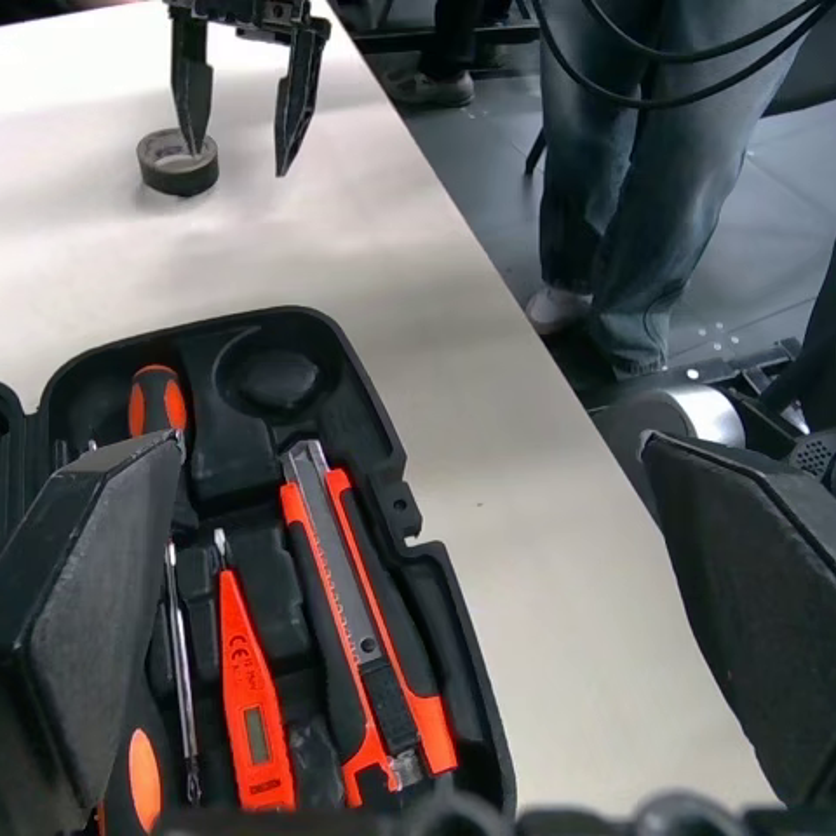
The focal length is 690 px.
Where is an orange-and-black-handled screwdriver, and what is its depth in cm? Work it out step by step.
Pixel: (256, 727)
Opposite edges: (221, 675), (266, 667)
Span in pixels = sqrt((266 - 221)**2 + (675 - 667)**2) = 46 px
True span ~ 1.5 cm
Depth = focal length * true span / span in pixels = 690 * 1.5 / 46 = 22.5 cm
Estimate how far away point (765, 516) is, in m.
0.074
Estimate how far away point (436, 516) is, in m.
0.284
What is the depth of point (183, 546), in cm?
26.2
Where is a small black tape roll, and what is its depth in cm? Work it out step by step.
Pixel: (171, 169)
Opposite edges: (140, 162), (216, 162)
Span in pixels = 216 - 140 = 76 px
True span ~ 4.7 cm
Depth = focal length * true span / span in pixels = 690 * 4.7 / 76 = 42.7 cm
